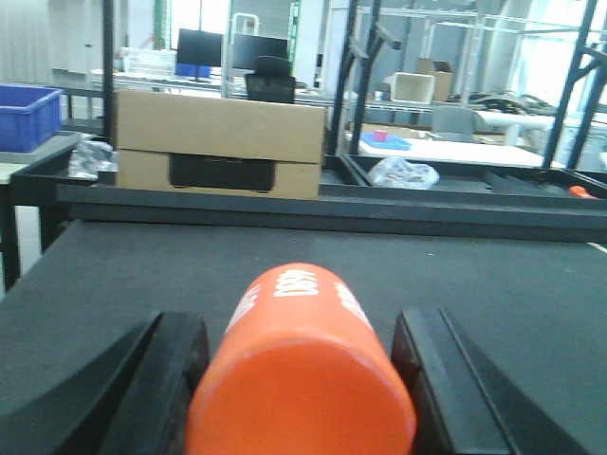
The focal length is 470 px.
A string stretched from the blue crate at (29, 114) to the orange cylinder at (299, 397) would measure 162.3 centimeters.
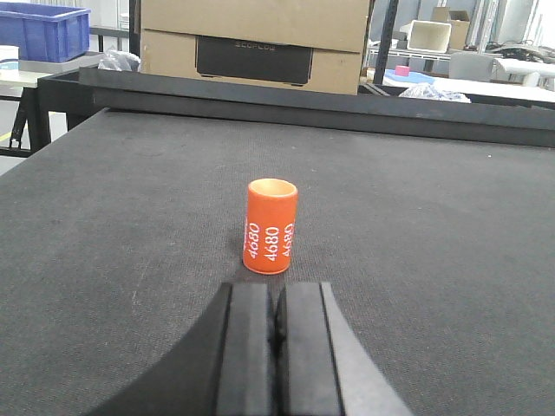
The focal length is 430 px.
A string stretched from the orange cylinder at (270, 225) to the spot at (87, 390) would measure 18.3 centimeters.
